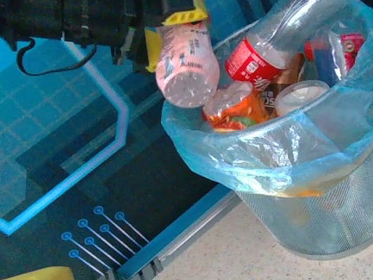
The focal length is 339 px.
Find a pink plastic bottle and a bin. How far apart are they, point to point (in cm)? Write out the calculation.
Pink plastic bottle: pixel (188, 69), depth ≈ 34.5 cm
Bin: pixel (339, 207), depth ≈ 41.0 cm
Offset across the image ≈ 23.0 cm
Depth offset = 41.0 - 34.5 = 6.5 cm
Distance = sqrt(offset across the image^2 + depth offset^2) = sqrt(23.0^2 + 6.5^2) = 23.9 cm
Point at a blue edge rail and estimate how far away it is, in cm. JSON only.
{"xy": [192, 214], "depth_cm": 72.4}
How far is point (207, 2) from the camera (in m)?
0.587
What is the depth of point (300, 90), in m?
0.353
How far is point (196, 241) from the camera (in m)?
0.641
